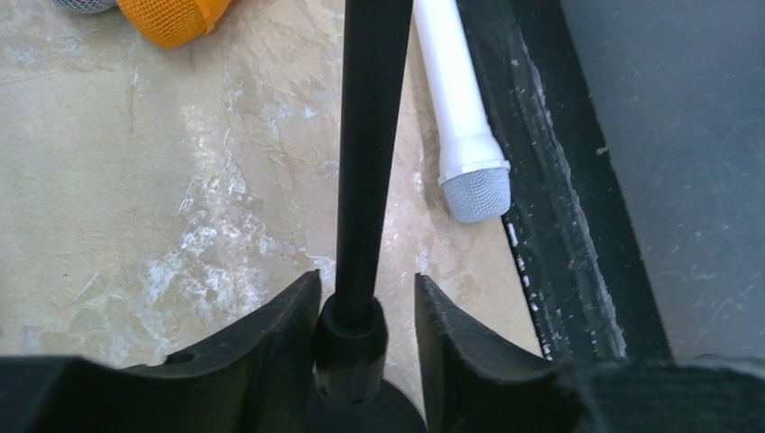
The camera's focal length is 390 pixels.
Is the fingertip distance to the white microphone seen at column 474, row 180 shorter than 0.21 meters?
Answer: Yes
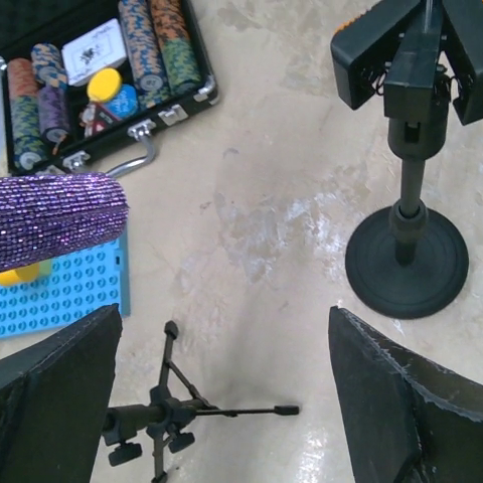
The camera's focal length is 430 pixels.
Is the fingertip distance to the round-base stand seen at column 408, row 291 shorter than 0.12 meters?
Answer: No
